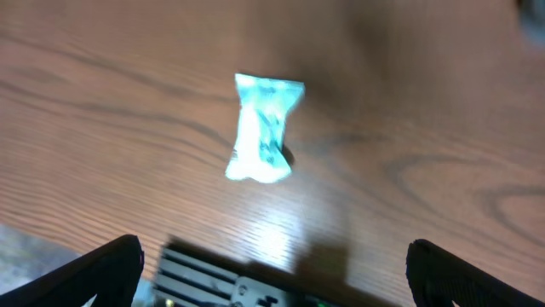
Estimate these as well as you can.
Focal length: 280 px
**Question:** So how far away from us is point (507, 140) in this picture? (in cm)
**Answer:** Approx. 30.6 centimetres

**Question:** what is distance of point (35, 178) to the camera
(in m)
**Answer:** Approx. 0.389 metres

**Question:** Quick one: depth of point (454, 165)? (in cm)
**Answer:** Approx. 31.3 centimetres

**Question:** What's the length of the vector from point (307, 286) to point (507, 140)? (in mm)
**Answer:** Approx. 283 millimetres

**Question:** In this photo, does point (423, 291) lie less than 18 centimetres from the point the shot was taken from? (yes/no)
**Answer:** Yes

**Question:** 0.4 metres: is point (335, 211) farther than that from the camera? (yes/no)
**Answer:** No

